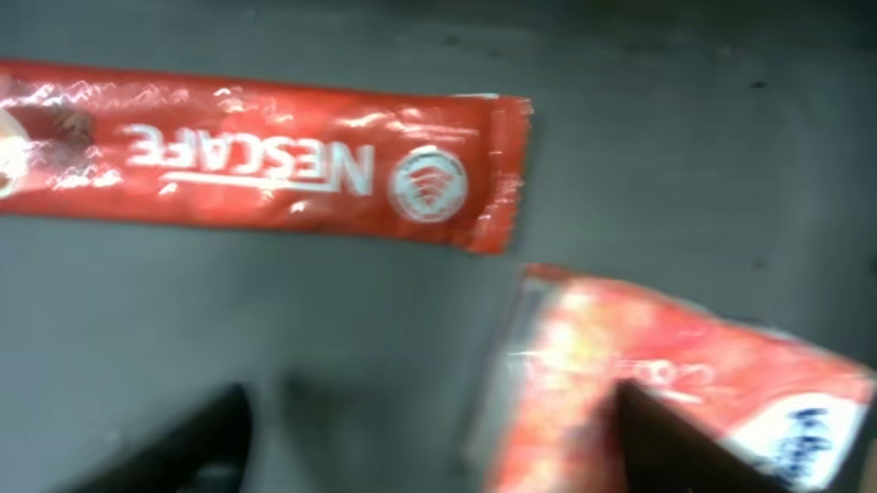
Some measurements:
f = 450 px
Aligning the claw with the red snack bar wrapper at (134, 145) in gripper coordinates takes 6.1 cm left and 5.1 cm up.
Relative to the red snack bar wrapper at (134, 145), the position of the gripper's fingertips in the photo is lower.
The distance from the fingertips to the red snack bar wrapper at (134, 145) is 8.2 cm.
